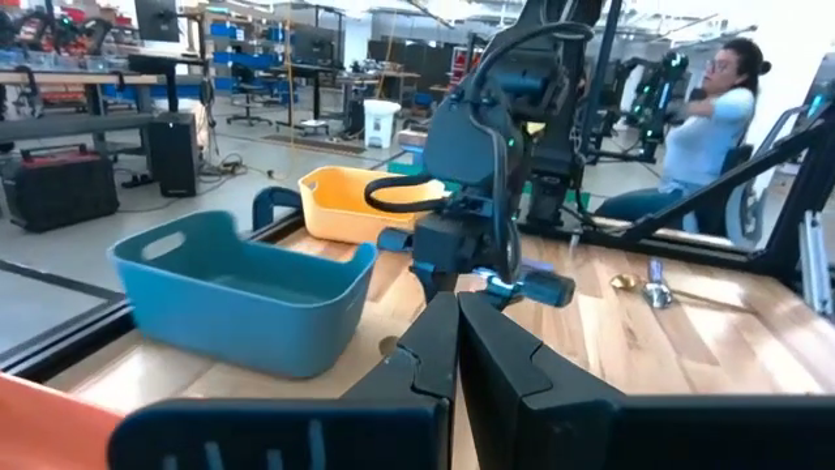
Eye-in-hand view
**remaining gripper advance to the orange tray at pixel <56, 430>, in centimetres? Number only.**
9.3

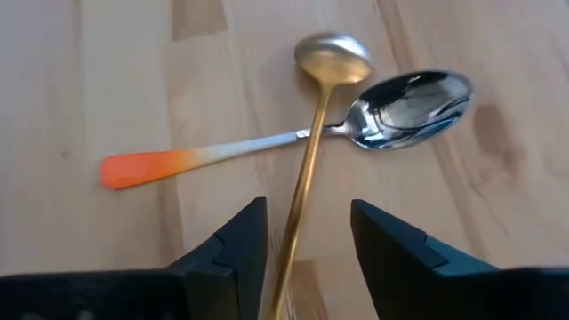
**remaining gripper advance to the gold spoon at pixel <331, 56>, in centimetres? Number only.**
5.6

